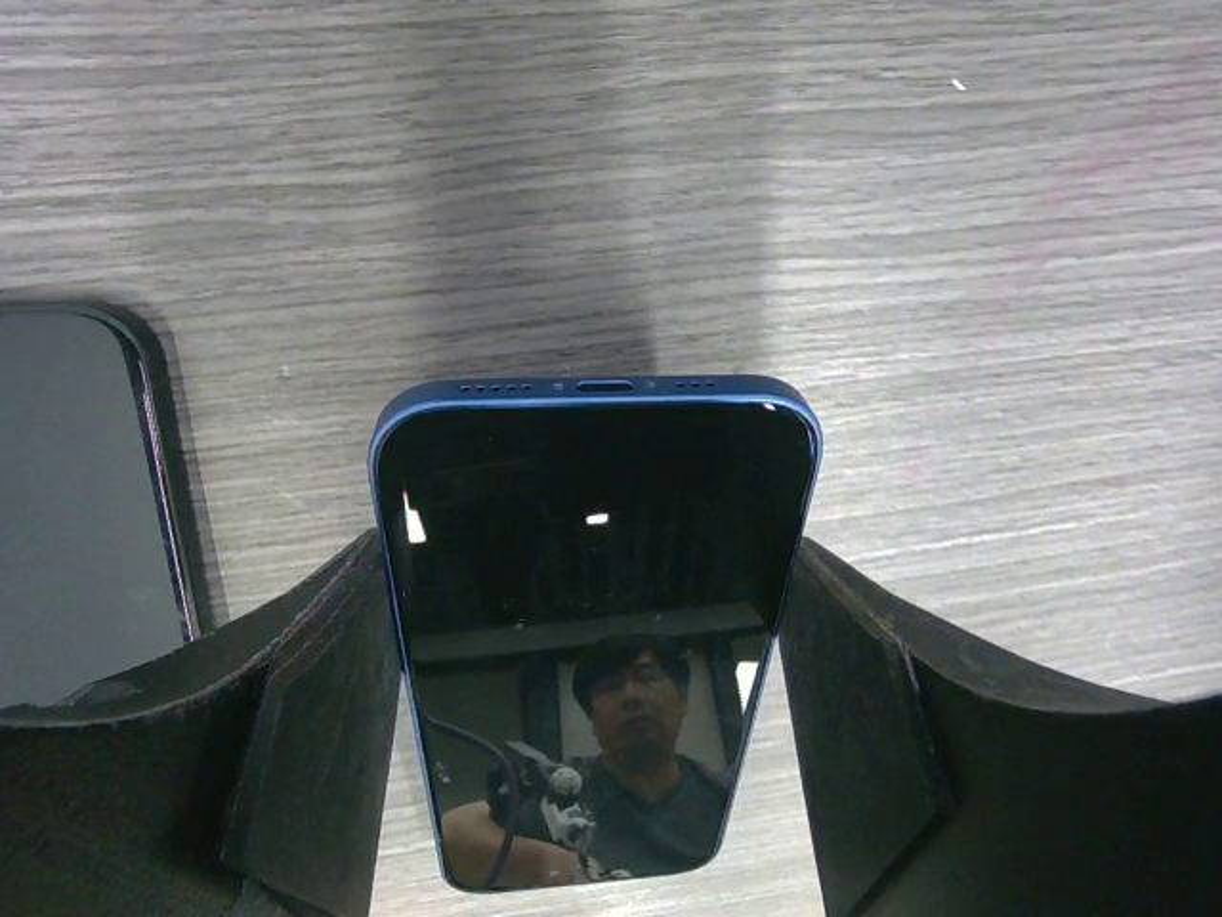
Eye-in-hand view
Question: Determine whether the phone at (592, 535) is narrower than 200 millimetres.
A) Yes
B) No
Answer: A)

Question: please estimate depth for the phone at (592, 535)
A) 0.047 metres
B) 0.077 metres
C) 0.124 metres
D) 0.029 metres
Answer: C)

